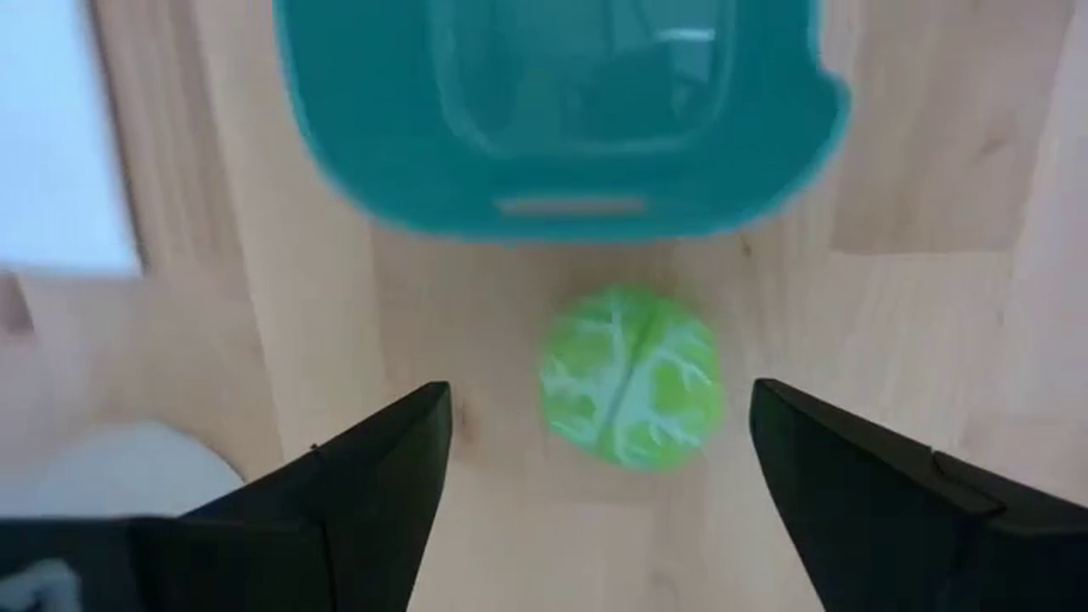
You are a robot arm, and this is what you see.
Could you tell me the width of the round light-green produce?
0.049 m

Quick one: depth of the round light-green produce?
0.135 m

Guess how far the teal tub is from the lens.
0.155 m

